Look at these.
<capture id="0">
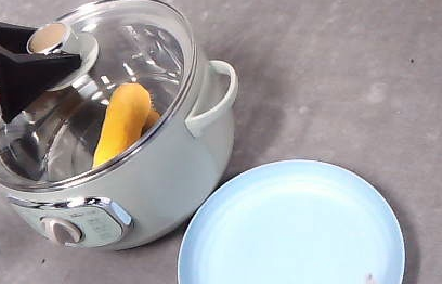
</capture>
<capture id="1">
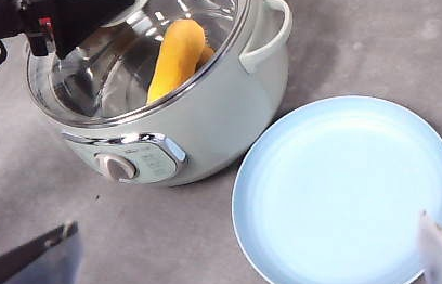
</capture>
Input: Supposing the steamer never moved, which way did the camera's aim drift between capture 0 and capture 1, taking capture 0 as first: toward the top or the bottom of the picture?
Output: The bottom.
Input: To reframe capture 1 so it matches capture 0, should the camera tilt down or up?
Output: Up.
